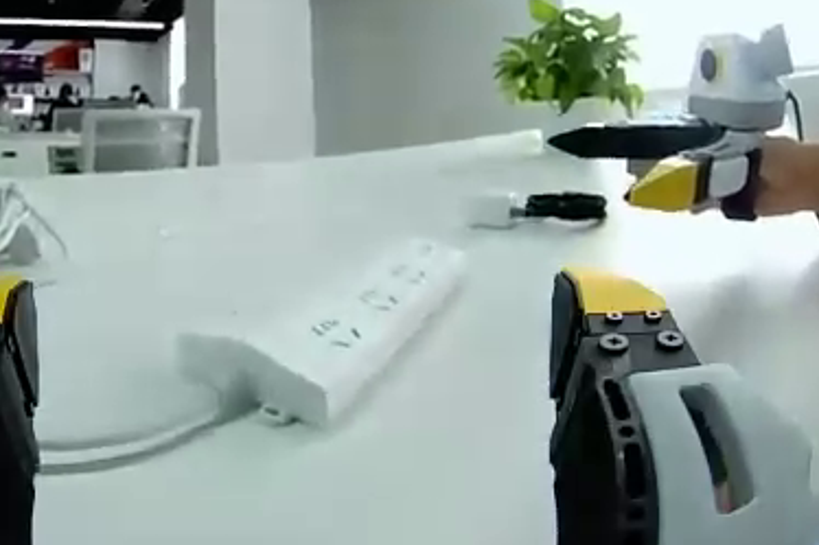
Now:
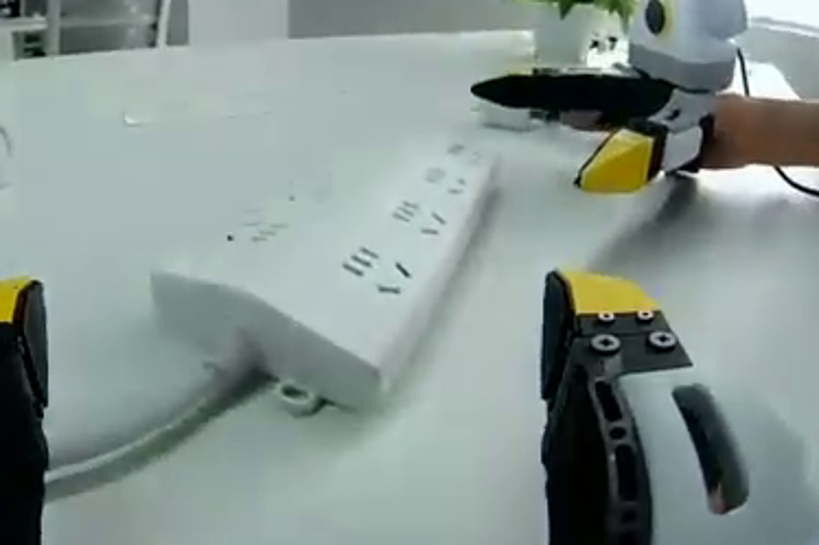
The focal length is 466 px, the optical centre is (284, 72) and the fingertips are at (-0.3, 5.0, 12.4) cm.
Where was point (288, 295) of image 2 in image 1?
[275, 346]
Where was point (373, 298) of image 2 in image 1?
[330, 349]
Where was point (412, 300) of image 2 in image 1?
[361, 354]
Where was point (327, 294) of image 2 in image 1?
[297, 344]
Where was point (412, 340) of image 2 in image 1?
[360, 381]
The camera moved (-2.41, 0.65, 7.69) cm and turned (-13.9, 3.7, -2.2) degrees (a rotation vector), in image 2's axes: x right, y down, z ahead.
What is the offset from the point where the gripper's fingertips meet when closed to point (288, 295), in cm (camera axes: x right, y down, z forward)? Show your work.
Same point in image 1: (275, 346)
Lens distortion: too large to triangulate
Depth by eye ≈ 12.9 cm
Right of the camera ≈ 0.1 cm
Down from the camera ≈ 6.7 cm
From the fingertips = (right, down, depth) − fingertips = (0.1, 6.7, 12.9) − (-0.3, 5.0, 12.4) = (0.4, 1.7, 0.5) cm
Between the fingers? maybe
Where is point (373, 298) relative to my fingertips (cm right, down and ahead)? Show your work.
Same point in image 1: (330, 349)
Lens distortion: too large to triangulate
Depth by eye ≈ 13.4 cm
Right of the camera ≈ 2.8 cm
Down from the camera ≈ 7.2 cm
From the fingertips = (right, down, depth) − fingertips = (2.8, 7.2, 13.4) − (-0.3, 5.0, 12.4) = (3.1, 2.2, 1.0) cm
Between the fingers? no
